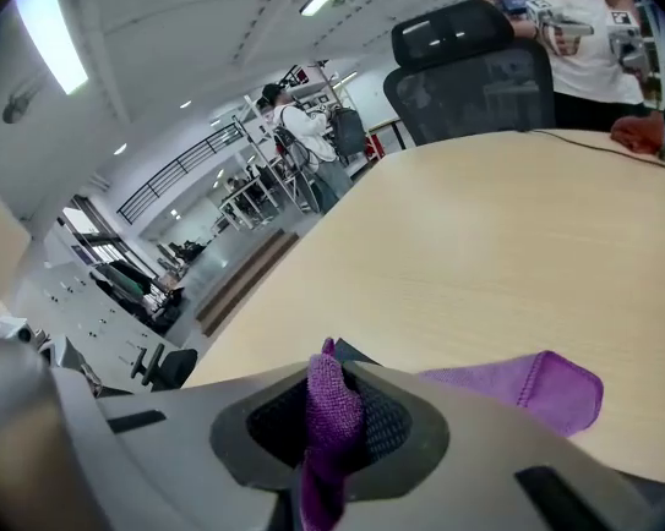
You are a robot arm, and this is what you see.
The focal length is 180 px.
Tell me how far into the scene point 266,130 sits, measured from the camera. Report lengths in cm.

230.1

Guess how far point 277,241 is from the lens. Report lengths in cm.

259.3

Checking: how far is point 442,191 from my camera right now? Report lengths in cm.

26.5

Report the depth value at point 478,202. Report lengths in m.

0.204

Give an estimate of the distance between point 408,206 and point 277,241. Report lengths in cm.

249.7

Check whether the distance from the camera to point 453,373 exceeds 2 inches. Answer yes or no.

yes

